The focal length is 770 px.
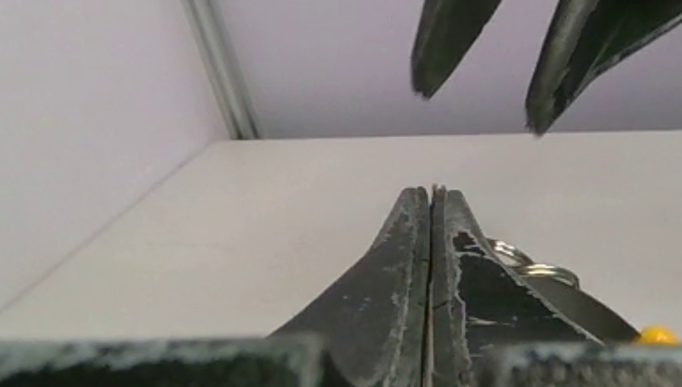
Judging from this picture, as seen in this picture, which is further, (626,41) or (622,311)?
(622,311)

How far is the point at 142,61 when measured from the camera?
916 mm

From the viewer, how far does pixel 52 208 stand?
0.83m

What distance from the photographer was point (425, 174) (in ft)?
2.56

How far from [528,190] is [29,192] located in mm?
490

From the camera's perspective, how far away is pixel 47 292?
2.599 feet

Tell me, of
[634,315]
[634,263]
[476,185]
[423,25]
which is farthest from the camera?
[476,185]

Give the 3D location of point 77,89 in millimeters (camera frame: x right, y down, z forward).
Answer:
(-275, -112, 844)

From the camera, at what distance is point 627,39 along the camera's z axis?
193 mm

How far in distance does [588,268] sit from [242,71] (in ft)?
1.90

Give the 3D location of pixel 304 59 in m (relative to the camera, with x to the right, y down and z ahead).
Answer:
(-0.043, -0.167, 0.956)

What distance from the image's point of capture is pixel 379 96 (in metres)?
0.93

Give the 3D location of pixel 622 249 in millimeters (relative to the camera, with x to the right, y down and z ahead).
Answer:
(221, 44, 584)

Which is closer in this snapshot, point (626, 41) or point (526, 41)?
point (626, 41)

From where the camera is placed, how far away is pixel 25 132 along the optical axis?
0.80m

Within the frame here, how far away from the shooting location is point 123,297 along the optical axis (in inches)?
29.17

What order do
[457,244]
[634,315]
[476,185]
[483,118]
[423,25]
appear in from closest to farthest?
[457,244]
[423,25]
[634,315]
[476,185]
[483,118]

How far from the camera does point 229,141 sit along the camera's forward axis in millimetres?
1006

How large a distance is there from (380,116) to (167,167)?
26.5cm

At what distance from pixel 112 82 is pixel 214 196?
17.0 centimetres

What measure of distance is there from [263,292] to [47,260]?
0.28 meters
